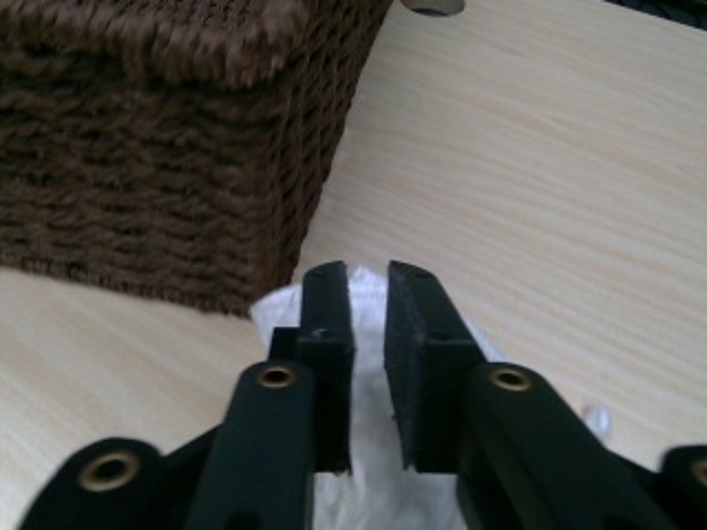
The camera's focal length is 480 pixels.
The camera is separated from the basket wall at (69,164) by 0.141 m.
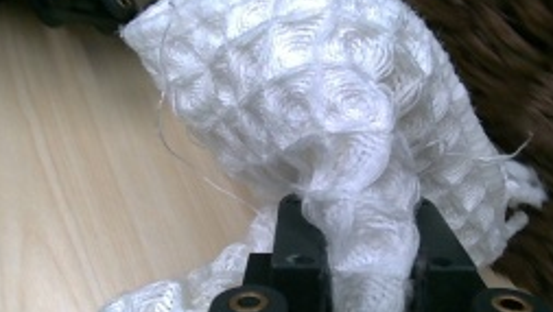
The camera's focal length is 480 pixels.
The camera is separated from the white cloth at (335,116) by 0.083 m.
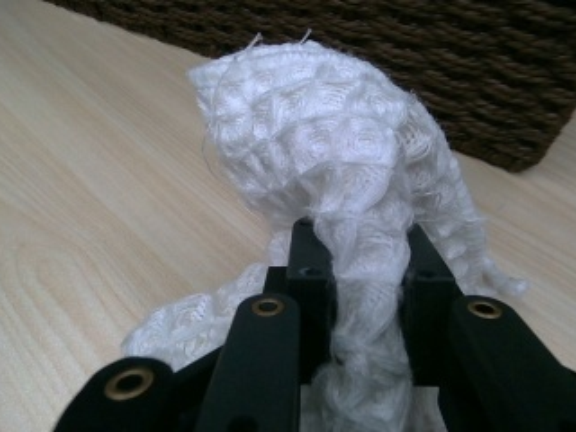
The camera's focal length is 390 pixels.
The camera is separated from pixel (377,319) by 0.076 m.
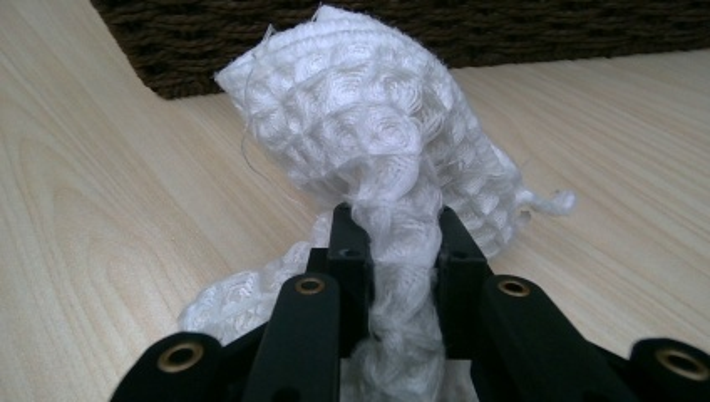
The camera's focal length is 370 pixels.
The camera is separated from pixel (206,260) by 0.153 m.
